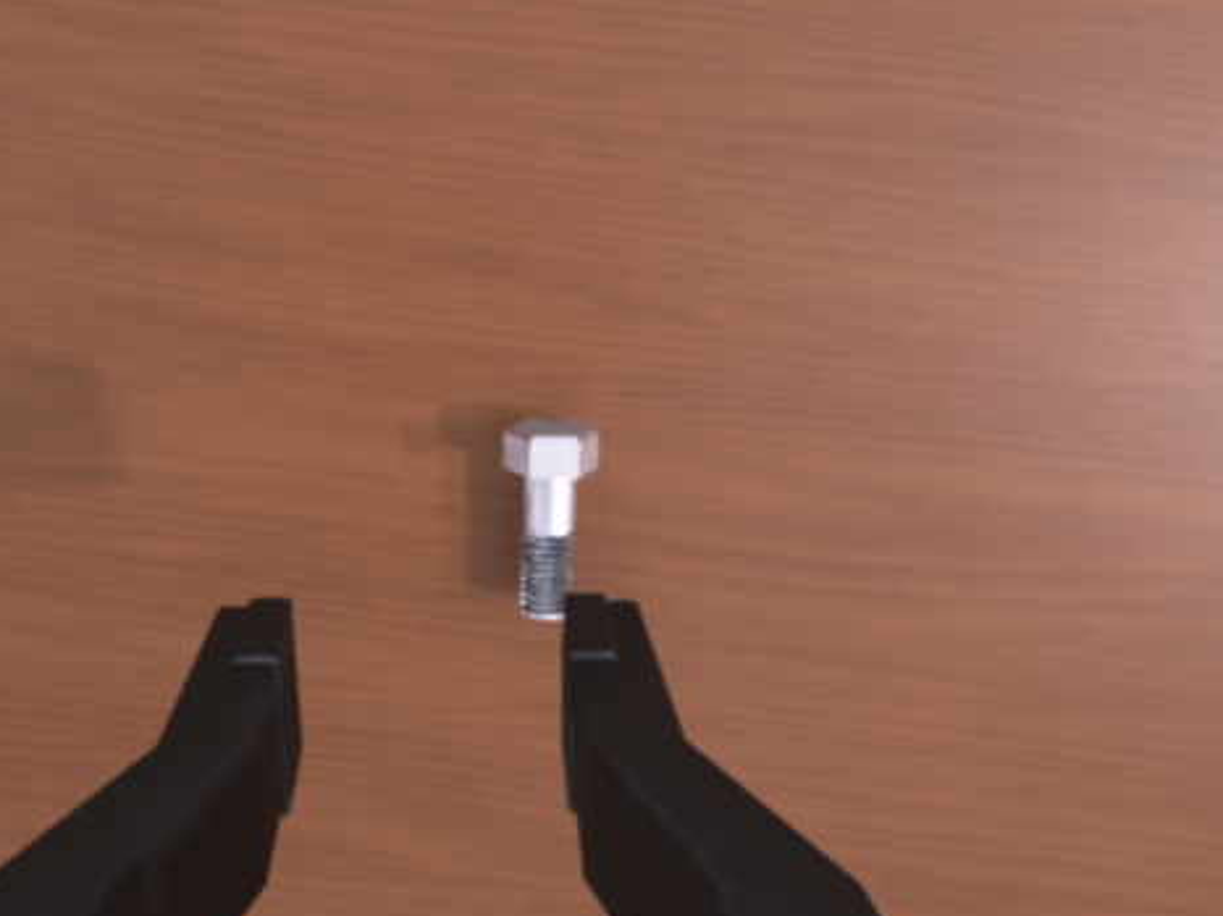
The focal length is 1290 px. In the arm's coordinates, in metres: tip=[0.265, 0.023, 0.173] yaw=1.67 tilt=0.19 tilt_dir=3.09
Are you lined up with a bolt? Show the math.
Bolt: pixel (549, 505)
Where the gripper would land: (431, 501)
Offset right in the picture ~ 0.022 m
Offset up in the picture ~ 0.003 m
Picture right, in the arm's axes = (cos(yaw), sin(yaw)) = (cos(1.67), sin(1.67)) = (-0.099, 0.995)
Picture up, in the arm's axes = (-sin(yaw), cos(yaw)) = (-0.995, -0.099)
Move = offset right * picture right + offset up * picture up = 0.022 * (-0.099, 0.995) + 0.003 * (-0.995, -0.099) = (-0.005, 0.022) m
New position = tip + move = (0.265, 0.023) + (-0.005, 0.022) = (0.260, 0.045) m
Distance to move = sqrt((-0.005)**2 + 0.022**2) = 0.023 m
Lined up (within 0.02 m)? 0.023 >= 0.02, so no
